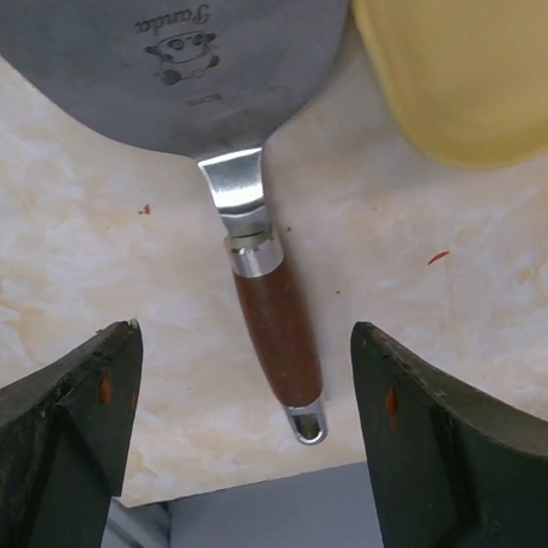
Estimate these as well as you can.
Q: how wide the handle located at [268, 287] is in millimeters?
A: 24 mm
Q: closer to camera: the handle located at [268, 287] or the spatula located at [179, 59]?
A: the spatula
